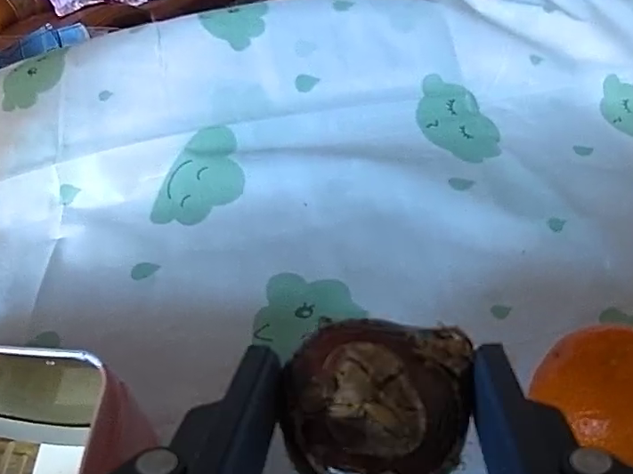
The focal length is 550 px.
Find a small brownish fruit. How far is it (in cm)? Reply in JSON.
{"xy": [377, 401], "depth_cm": 10.1}
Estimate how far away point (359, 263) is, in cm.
22.1
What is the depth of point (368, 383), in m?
0.103
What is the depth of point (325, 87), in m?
0.306
